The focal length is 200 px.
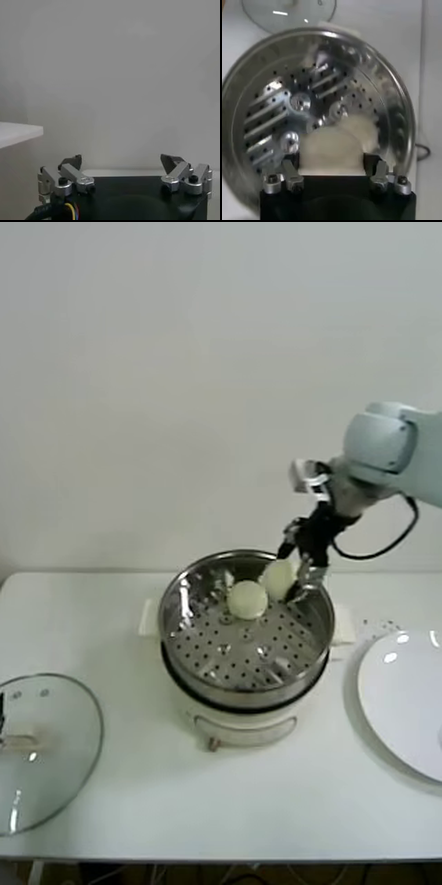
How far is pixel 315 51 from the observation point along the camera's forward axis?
1.221 ft

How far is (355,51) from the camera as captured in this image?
34.5 cm

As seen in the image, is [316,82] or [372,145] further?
[316,82]

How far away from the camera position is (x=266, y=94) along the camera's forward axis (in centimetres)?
35.1

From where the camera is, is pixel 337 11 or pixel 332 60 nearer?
pixel 332 60

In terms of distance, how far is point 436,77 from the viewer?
587 millimetres

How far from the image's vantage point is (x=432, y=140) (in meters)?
0.54

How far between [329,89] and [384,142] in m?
0.14

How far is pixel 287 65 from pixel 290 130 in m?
0.12

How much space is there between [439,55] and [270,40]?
528mm

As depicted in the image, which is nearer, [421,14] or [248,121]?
[248,121]

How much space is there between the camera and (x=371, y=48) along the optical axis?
0.32 metres

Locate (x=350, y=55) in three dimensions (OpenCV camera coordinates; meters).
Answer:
(0.034, -0.100, 0.361)

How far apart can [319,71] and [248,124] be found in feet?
0.54

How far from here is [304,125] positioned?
351 mm

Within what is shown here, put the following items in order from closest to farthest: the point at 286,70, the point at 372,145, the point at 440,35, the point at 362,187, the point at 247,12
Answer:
the point at 362,187
the point at 372,145
the point at 286,70
the point at 247,12
the point at 440,35

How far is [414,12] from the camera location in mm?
649

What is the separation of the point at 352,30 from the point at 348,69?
250 millimetres

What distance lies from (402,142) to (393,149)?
0.02m

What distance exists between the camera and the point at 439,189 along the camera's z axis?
50.9 centimetres

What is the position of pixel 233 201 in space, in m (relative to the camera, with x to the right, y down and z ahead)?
(-0.220, 0.205, 0.422)

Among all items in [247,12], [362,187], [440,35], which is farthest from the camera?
[440,35]

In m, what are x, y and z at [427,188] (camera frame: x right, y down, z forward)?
(0.240, 0.198, 0.504)
